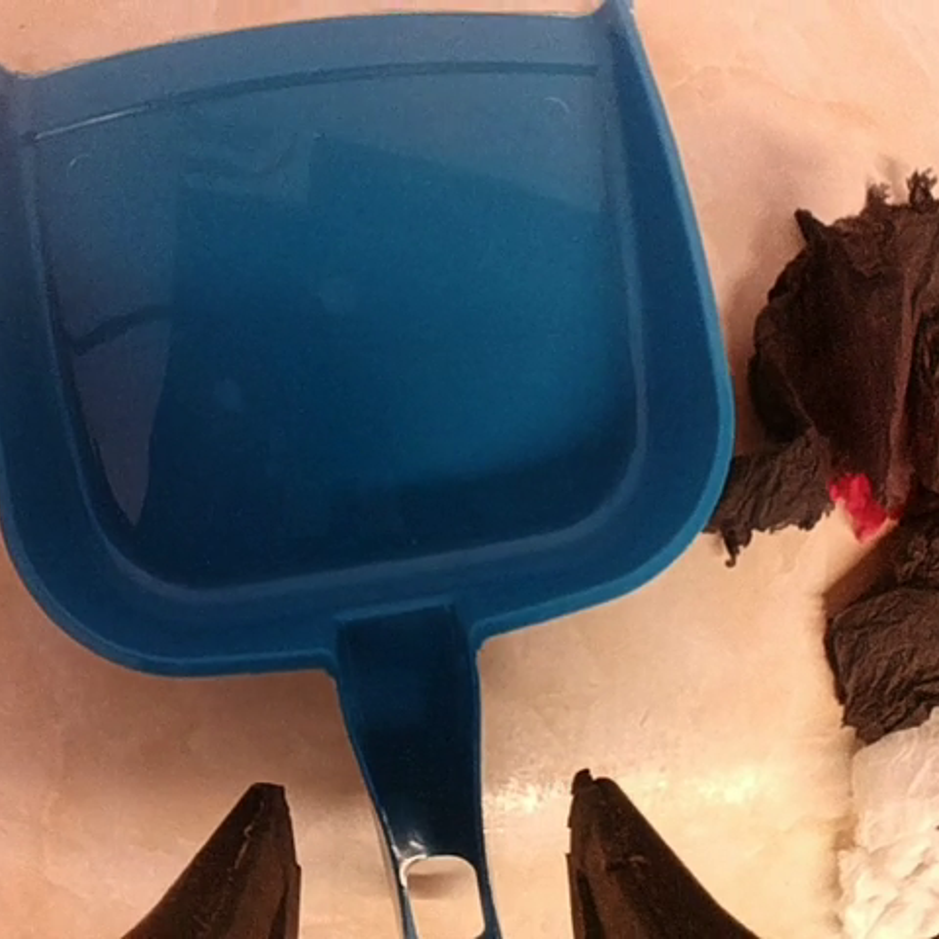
> The blue dustpan at pixel x=355, y=370: left or right of the hand? Use a full sentence.
The side of the gripper that the blue dustpan at pixel x=355, y=370 is on is the left.
> Please estimate how far the blue dustpan at pixel x=355, y=370 lies ahead of the gripper tips along its pointing axis. Measure in inches. Use a full sentence.
Looking down the gripper's axis, the fingertips are behind the blue dustpan at pixel x=355, y=370 by 2 in.
> On the wrist camera, does the arm need to shift up or down to be pointed dead at the blue dustpan at pixel x=355, y=370? Use a full sentence.
To face the blue dustpan at pixel x=355, y=370 head-on, the arm should shift in its camera frame up.
